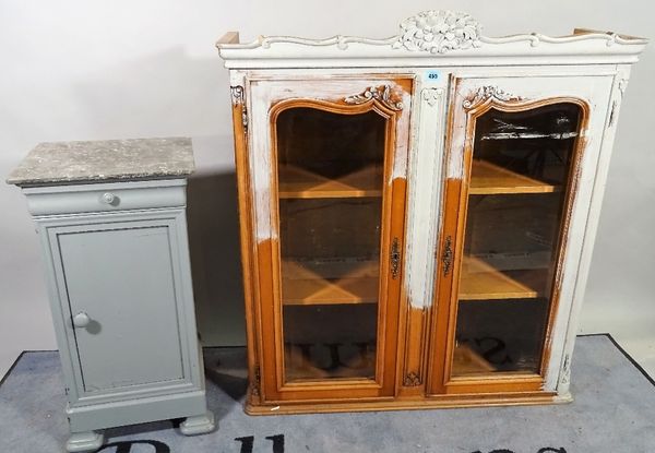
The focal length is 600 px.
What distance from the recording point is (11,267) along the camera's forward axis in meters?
2.33

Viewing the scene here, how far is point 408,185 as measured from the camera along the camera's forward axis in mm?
1776

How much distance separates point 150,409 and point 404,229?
3.28 ft

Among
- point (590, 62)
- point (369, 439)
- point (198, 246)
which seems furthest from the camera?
point (198, 246)

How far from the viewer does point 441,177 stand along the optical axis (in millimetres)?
1778

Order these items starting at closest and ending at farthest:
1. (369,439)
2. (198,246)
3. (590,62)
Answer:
(590,62)
(369,439)
(198,246)

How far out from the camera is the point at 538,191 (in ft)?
6.19

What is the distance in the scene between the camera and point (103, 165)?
169 centimetres

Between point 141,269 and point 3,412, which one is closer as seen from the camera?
point 141,269

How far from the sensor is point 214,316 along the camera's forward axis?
2.43 meters

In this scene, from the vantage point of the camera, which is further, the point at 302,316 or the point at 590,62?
the point at 302,316

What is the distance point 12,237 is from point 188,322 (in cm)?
91

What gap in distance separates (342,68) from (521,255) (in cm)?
93

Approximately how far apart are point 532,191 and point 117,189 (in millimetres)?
1247

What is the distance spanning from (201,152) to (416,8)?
36.1 inches

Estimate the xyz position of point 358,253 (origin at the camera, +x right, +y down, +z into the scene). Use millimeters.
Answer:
(103, 90, 1978)

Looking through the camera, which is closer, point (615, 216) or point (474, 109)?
point (474, 109)

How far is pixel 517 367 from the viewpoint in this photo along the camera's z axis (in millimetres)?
2113

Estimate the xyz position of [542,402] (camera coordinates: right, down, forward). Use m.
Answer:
(0.76, 0.62, 2.12)

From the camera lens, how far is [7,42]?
1995mm

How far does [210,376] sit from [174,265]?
69cm

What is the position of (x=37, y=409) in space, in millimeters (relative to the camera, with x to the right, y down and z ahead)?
(-1013, 641, 2094)

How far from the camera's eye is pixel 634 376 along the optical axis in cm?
229
